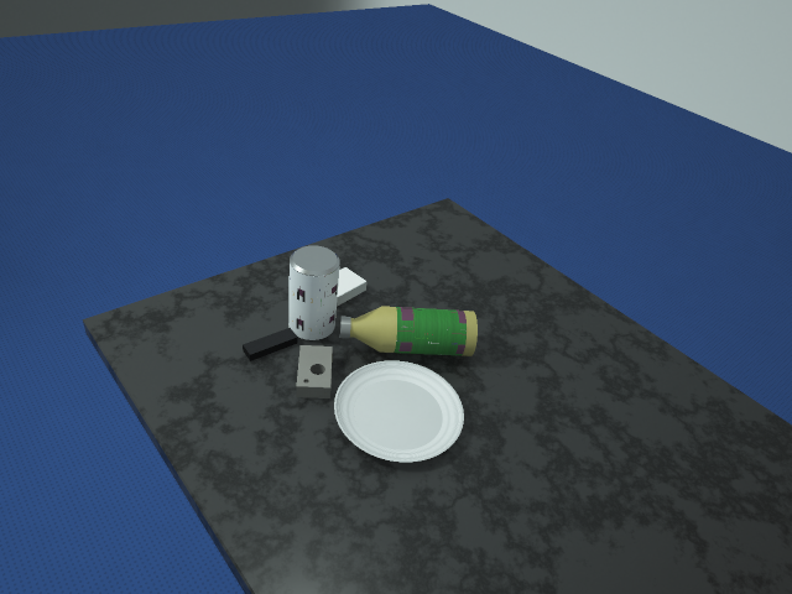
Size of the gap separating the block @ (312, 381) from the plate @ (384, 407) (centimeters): 0.8
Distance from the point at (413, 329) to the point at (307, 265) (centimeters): 16.5
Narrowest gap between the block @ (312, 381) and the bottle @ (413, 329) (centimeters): 1.7
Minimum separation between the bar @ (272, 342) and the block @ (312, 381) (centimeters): 2.3
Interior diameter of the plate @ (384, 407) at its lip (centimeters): 15.8
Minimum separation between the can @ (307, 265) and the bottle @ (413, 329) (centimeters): 1.0
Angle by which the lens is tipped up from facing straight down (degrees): 51
